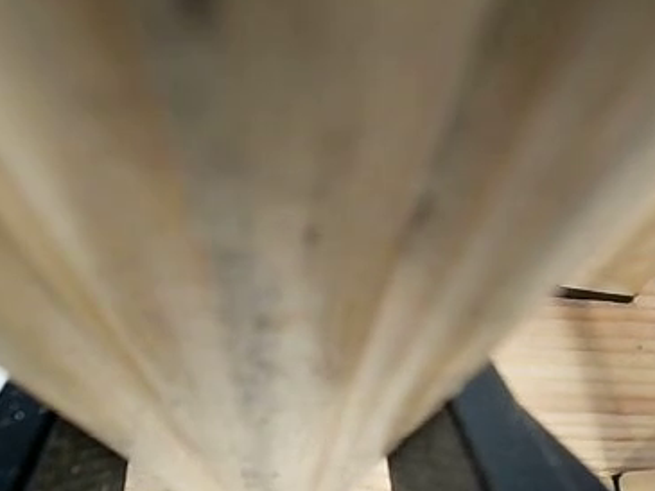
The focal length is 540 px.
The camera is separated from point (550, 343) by 19.3 cm.
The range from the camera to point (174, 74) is 3.7 cm.
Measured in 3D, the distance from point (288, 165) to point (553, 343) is 17.6 cm.
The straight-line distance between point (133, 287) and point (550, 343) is 17.4 cm.
